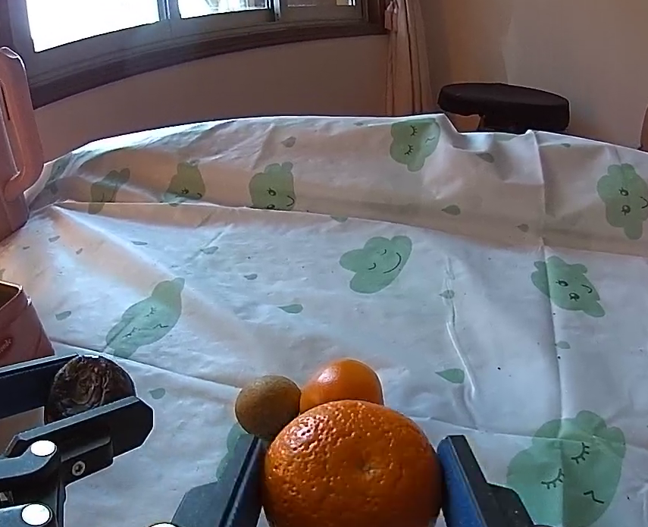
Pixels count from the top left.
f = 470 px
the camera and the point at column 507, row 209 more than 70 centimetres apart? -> no
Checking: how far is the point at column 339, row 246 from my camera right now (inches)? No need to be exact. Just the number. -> 13
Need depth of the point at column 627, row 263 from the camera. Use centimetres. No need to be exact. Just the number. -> 28
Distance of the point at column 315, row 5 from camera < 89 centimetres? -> no
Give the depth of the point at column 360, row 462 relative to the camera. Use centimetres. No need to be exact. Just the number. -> 10
